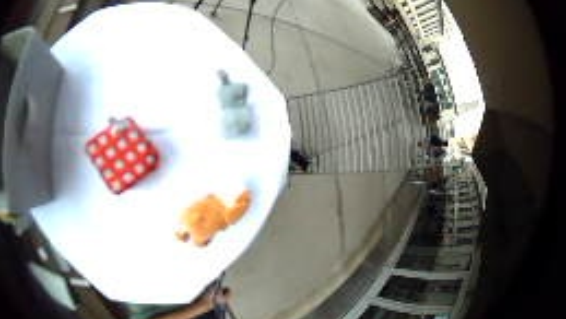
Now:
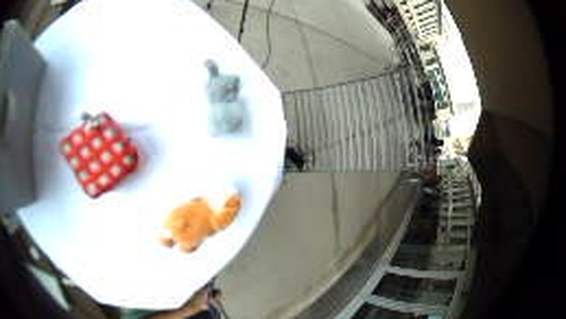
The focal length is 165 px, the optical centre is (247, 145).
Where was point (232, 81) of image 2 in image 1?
[241, 88]
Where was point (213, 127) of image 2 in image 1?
[224, 130]
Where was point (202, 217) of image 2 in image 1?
[215, 211]
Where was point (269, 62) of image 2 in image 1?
[274, 68]
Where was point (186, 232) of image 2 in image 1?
[201, 226]
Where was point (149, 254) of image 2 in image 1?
[165, 248]
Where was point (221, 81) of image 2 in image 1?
[231, 89]
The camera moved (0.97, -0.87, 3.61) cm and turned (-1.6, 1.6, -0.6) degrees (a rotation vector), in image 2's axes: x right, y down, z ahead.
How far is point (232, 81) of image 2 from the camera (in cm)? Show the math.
Same point in image 1: (241, 88)
Lens distortion: small
With the camera's turn undone = (241, 88) rotated by (1.6, -1.6, 0.6) degrees = (237, 83)
Parallax in x = 237 − 232 = 5 px, too small to triangulate
Estimated depth ≈ 32.1 cm
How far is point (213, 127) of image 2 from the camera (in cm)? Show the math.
Same point in image 1: (224, 130)
Lens distortion: small
With the camera's turn undone = (224, 130) rotated by (1.6, -1.6, 0.6) degrees = (219, 125)
Parallax in x = 219 − 213 = 6 px, too small to triangulate
Estimated depth ≈ 35.3 cm
